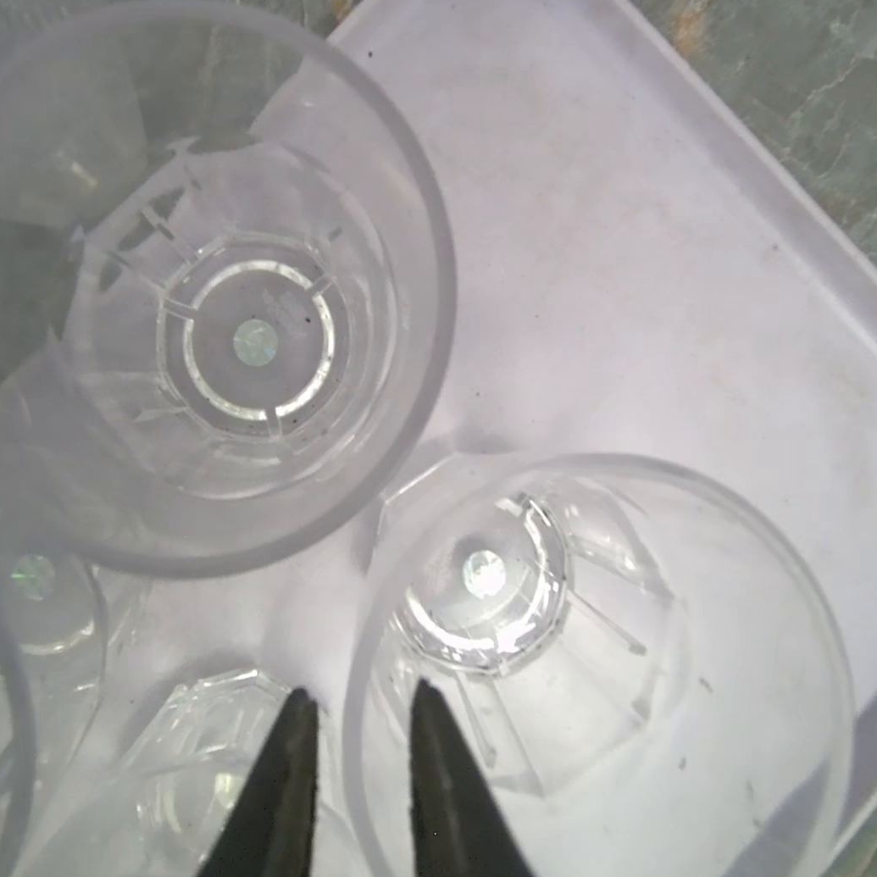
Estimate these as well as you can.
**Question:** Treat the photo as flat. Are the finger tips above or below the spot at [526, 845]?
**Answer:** Above

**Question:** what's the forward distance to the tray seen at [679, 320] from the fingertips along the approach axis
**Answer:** 11.1 centimetres

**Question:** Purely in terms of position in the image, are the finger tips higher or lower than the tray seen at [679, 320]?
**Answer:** Lower

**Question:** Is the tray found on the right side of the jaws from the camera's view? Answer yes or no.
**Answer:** Yes

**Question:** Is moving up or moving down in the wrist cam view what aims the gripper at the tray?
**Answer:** Up

